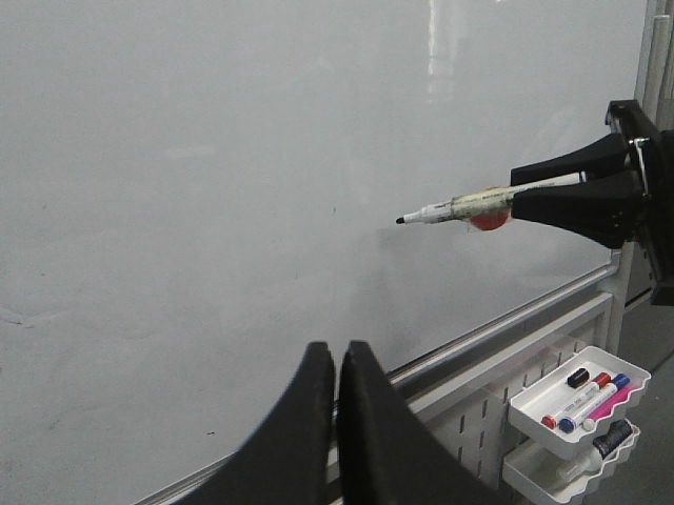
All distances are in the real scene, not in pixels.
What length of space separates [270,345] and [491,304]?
0.894 ft

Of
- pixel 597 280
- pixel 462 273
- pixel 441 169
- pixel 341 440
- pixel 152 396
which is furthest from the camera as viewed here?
pixel 597 280

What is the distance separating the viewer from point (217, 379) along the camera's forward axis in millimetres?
350

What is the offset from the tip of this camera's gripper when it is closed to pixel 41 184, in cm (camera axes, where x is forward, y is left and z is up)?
(14.4, 14.6, 5.6)

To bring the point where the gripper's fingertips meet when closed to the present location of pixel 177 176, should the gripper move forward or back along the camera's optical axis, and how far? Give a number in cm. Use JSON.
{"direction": "forward", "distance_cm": 18.4}

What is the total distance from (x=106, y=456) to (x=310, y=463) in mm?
298

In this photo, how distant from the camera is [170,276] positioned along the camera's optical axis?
311 millimetres

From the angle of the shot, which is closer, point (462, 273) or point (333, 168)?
point (333, 168)

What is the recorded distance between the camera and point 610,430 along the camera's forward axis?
673 millimetres

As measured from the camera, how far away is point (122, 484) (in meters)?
0.325

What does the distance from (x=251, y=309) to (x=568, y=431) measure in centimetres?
45.3

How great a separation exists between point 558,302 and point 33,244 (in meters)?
0.585

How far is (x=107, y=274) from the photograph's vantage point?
289 mm

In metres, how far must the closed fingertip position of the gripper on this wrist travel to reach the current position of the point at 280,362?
0.276

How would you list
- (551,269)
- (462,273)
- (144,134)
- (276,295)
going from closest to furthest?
(144,134) → (276,295) → (462,273) → (551,269)

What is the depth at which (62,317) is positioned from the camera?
280mm

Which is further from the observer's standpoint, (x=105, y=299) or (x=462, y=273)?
(x=462, y=273)

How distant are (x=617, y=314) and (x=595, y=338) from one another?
4.7 centimetres

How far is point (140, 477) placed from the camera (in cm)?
33.2

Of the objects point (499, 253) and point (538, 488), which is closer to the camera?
point (499, 253)

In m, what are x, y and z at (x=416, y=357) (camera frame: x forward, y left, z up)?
(0.485, -0.073, -0.117)

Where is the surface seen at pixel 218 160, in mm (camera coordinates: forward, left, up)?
(314, 72, 43)

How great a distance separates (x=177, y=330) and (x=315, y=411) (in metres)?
0.261

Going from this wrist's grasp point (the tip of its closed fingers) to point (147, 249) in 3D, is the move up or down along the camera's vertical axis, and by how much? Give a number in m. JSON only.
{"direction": "up", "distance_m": 0.022}

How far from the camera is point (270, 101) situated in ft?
1.072

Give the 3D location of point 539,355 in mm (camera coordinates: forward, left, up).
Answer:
(661, -255, -157)

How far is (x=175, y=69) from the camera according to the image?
0.287 metres
